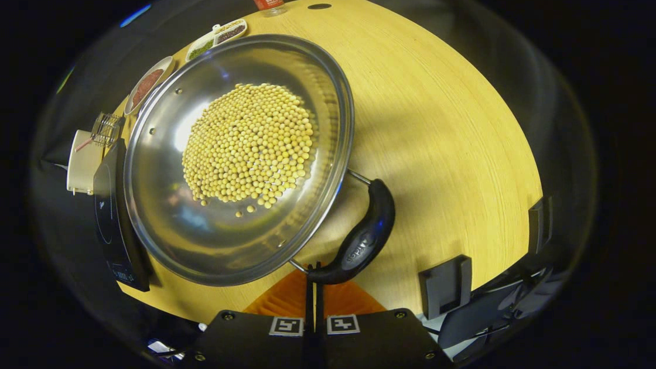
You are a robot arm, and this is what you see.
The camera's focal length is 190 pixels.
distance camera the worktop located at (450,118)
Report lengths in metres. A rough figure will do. 0.17 m.
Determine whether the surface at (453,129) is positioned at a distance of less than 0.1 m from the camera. No.
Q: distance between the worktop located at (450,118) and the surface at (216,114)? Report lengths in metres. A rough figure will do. 0.28 m.
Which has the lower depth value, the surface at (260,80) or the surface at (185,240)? The surface at (185,240).
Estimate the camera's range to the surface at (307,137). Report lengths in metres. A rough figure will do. 0.17 m.
